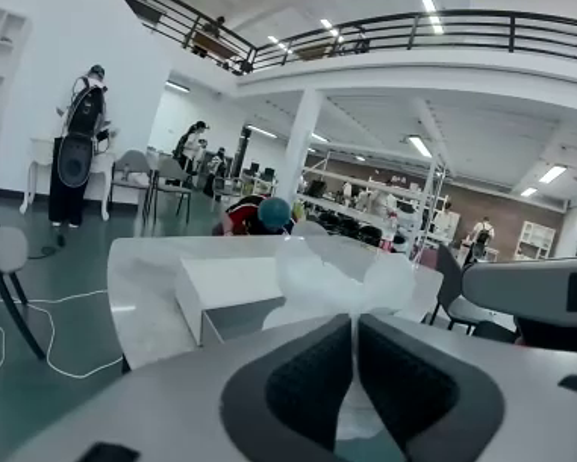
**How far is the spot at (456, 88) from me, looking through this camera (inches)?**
63.3 inches

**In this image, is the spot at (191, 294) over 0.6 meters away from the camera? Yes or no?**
no

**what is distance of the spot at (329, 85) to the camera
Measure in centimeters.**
281.6 centimeters

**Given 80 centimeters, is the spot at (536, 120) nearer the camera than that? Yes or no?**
no

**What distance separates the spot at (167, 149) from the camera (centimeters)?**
514.6 centimeters

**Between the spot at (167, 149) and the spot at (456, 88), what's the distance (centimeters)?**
576.3 centimeters

